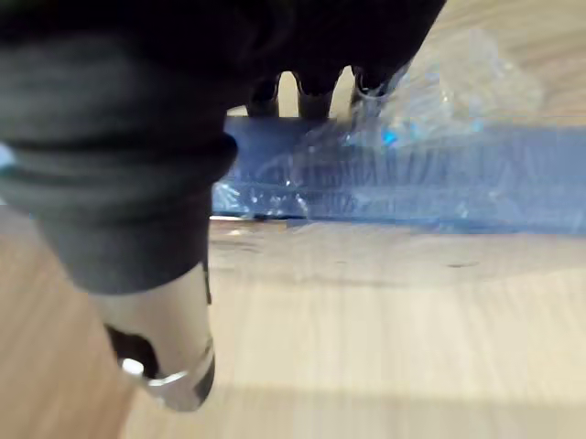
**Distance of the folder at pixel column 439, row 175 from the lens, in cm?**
approximately 13.5 cm

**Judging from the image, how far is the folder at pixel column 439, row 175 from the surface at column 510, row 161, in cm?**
approximately 4.2 cm

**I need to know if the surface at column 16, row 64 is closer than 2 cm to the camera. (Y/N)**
N

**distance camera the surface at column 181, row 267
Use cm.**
approximately 6.7 cm

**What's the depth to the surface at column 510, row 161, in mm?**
approximately 142 mm

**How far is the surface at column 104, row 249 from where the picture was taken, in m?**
approximately 0.059 m

